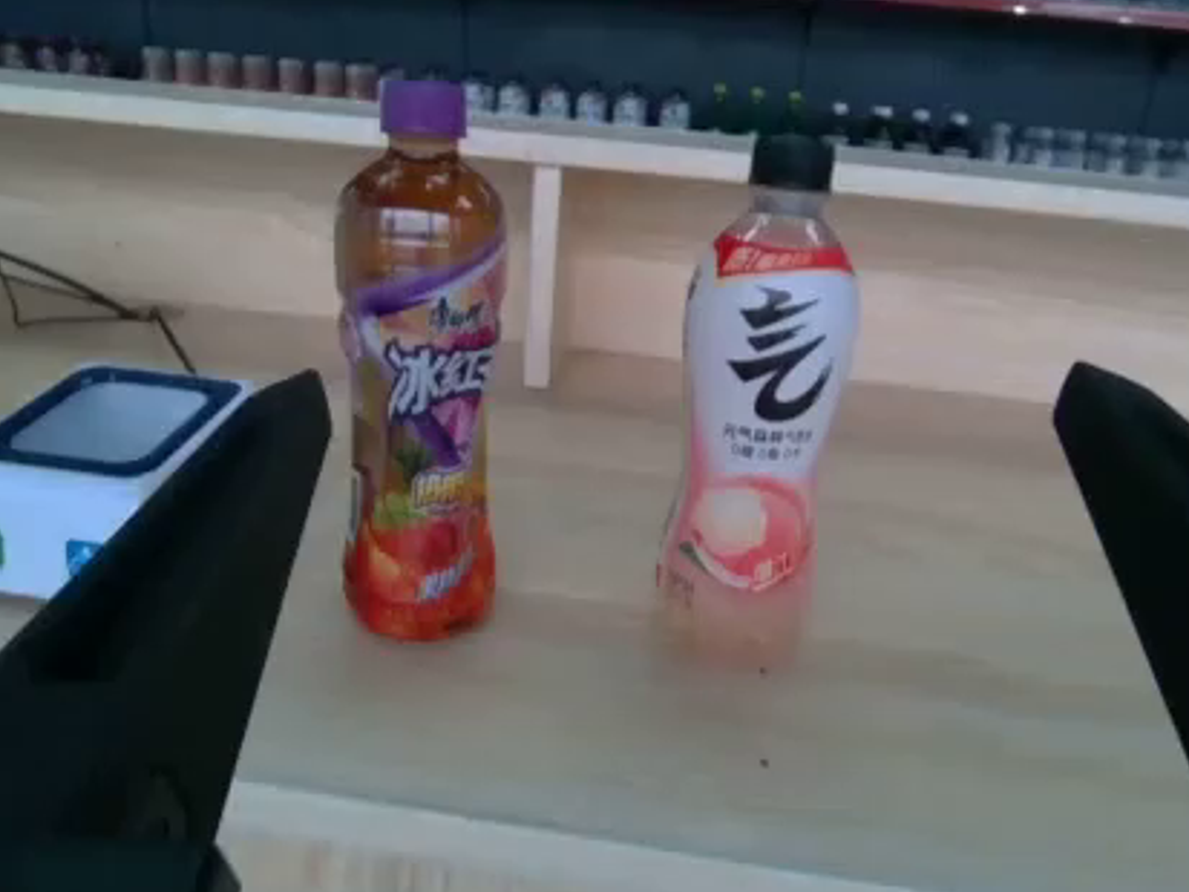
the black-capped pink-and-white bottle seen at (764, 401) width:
5.6 centimeters
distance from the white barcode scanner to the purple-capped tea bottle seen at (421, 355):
15.9 centimeters
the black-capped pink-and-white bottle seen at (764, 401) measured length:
20.4 centimeters
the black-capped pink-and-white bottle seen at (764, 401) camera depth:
34.6 centimeters
